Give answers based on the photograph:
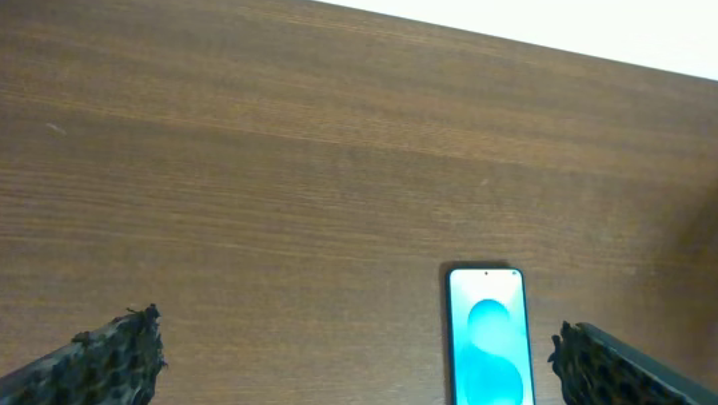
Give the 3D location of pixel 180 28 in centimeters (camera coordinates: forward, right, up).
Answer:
(38.9, -16.1, 15.7)

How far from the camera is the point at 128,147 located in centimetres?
35.5

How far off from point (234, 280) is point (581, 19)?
429 mm

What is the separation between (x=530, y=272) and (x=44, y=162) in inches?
16.91

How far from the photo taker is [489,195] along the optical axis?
425 mm

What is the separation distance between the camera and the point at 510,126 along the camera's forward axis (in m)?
0.45

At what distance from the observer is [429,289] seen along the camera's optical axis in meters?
0.39

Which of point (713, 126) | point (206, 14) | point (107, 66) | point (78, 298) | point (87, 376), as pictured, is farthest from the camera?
point (713, 126)

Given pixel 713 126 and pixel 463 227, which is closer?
pixel 463 227

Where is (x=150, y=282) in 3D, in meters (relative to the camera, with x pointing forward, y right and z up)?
(0.337, -0.161, -0.061)

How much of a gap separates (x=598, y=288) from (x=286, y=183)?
325 mm

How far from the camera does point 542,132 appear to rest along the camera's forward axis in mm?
458

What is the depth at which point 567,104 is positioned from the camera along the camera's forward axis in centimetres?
47.6

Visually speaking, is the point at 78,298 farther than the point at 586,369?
Yes

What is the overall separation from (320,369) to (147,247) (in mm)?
167

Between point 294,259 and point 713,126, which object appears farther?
point 713,126

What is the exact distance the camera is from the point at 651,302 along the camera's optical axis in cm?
44.3

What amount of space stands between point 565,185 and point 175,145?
382 mm

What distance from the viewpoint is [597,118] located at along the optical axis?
482 millimetres

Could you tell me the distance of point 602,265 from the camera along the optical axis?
0.44 m

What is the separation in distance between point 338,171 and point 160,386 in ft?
0.72

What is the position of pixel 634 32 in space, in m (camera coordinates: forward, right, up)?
(0.459, 0.301, 0.185)

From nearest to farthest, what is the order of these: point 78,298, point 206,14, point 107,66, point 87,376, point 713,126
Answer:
point 87,376 → point 78,298 → point 107,66 → point 206,14 → point 713,126
